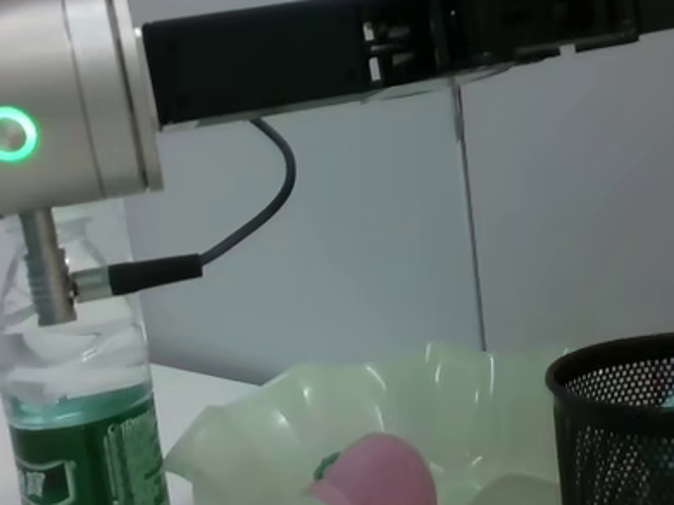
Q1. At which pixel can you see the pink peach, and how far away, in mm?
A1. (378, 480), 417 mm

Q2. Which of point (585, 359) or point (333, 480) is the shorter distance from the camera?
A2. Point (585, 359)

